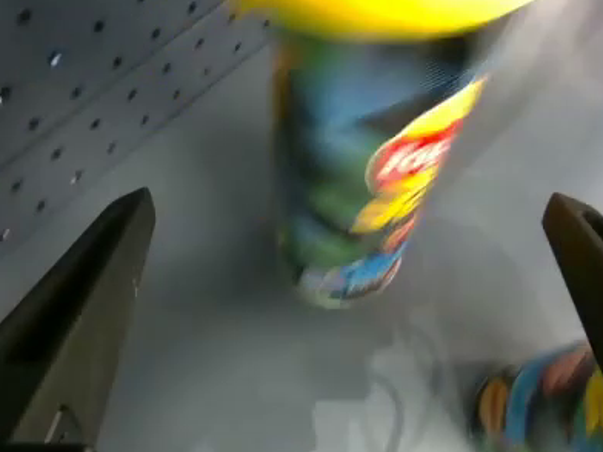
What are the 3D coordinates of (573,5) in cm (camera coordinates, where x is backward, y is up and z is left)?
(-35.0, 15.5, -19.1)

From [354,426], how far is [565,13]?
12.21 inches

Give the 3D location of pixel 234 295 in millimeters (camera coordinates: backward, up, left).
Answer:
(-279, -38, 36)

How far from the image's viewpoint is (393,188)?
0.145 metres

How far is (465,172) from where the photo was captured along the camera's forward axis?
0.296 m

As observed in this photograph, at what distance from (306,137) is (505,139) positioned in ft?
0.694

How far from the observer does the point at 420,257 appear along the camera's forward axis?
0.909 ft

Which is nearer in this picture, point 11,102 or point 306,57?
point 306,57

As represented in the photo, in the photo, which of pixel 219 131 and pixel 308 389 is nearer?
pixel 308 389

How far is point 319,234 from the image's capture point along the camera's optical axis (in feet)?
0.593

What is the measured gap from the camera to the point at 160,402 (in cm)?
25.9

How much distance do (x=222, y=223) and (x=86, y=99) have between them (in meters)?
0.098

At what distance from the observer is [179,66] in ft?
0.974

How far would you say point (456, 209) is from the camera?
0.940ft

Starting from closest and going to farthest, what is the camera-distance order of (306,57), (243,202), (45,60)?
1. (306,57)
2. (45,60)
3. (243,202)

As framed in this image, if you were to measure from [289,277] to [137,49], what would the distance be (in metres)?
0.147

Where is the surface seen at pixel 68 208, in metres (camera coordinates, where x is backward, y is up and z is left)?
(-0.307, 0.011, 0.139)

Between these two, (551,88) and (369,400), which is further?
(551,88)

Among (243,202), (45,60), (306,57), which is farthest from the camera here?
(243,202)

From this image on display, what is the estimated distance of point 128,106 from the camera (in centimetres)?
29.2

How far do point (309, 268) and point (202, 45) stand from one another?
0.534 ft

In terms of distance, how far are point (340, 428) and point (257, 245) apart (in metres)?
0.107

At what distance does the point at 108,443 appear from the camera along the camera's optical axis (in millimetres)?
252
